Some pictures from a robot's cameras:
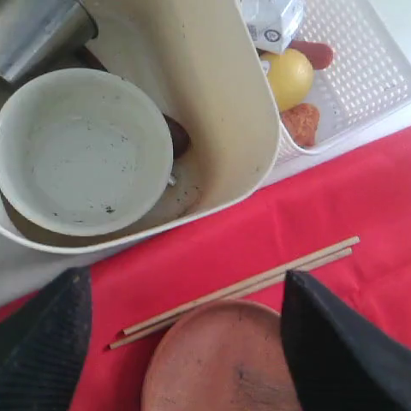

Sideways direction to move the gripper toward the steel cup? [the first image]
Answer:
Left.
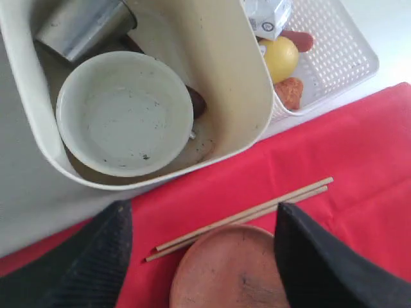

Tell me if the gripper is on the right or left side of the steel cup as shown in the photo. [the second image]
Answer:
Right.
